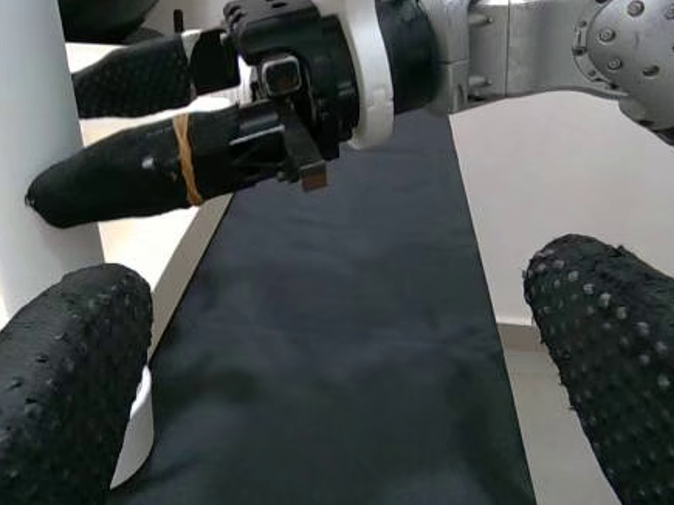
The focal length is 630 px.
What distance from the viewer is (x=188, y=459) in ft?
0.85

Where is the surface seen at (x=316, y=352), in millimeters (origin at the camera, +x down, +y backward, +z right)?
(51, -322, -11)

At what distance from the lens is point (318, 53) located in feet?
0.67

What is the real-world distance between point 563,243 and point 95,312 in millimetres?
69

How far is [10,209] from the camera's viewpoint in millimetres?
191

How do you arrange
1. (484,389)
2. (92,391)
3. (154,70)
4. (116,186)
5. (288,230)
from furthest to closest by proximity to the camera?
(288,230)
(484,389)
(154,70)
(116,186)
(92,391)

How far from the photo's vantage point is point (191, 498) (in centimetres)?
24.6

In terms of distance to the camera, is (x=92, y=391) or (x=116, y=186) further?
(x=116, y=186)

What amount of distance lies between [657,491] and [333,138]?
164 mm

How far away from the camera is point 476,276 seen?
394 mm

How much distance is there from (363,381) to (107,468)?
237 mm

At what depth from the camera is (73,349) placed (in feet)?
0.23

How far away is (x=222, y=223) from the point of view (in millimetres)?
422

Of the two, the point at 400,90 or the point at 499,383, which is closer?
the point at 400,90

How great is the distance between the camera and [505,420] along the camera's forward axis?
0.974ft

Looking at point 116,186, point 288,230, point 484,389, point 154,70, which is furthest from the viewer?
point 288,230

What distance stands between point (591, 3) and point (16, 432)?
0.731 ft

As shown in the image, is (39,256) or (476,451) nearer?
(39,256)

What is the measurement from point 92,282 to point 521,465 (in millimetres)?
239

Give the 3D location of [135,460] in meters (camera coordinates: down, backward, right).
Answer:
(0.083, -0.249, -0.081)

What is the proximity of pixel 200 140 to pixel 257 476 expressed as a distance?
5.59 inches

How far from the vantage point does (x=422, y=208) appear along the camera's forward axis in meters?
0.46

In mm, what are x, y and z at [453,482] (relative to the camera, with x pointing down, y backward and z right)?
(95, -266, 47)
